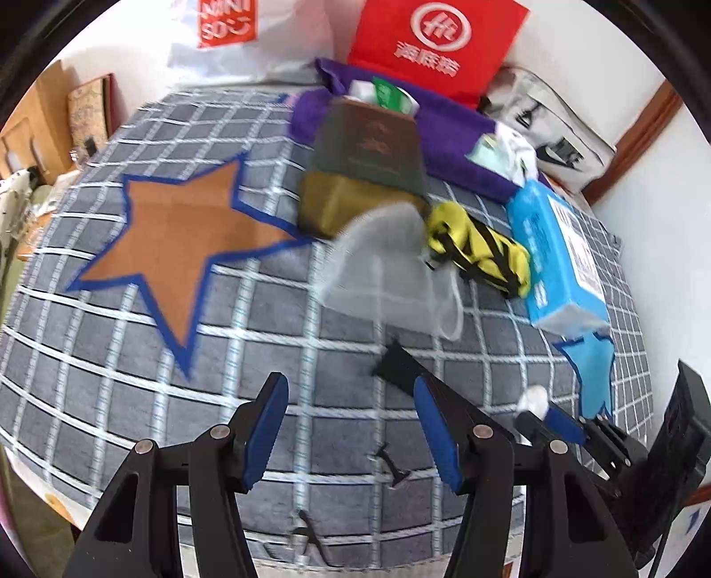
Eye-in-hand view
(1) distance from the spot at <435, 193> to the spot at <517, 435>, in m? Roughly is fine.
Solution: 0.23m
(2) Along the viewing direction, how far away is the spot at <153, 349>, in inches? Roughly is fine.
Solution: 5in
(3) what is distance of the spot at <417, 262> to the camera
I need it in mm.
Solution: 204mm
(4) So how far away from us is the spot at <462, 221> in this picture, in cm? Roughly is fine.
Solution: 19cm
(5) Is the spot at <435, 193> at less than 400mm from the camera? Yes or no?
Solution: Yes
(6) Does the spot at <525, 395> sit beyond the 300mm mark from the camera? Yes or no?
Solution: No
